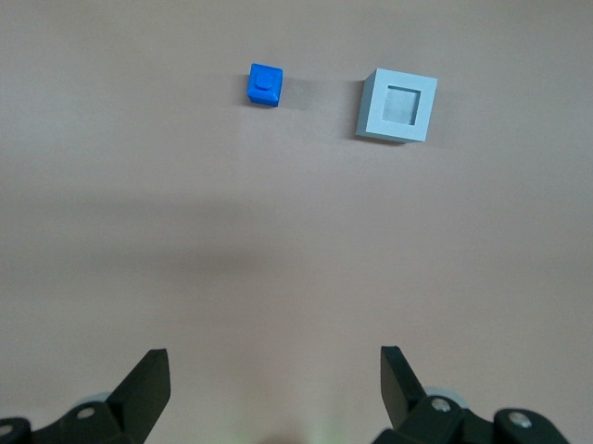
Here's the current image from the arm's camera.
distance the point at x=373, y=122 and the point at x=128, y=271
[A] 48 cm
[B] 117 cm
[C] 75 cm
[D] 184 cm
-> A
What depth would a depth sensor at the camera report for the point at x=399, y=381?
[A] 11 cm
[B] 6 cm
-> A
How far would I have to move to get from the point at x=31, y=383 to the point at x=504, y=274 in a straight line?
[A] 343 cm
[B] 175 cm
[C] 89 cm
-> C
Depth comparison between the point at x=373, y=122 and the point at x=504, y=274: which is farther?
[A] the point at x=373, y=122
[B] the point at x=504, y=274
-> B
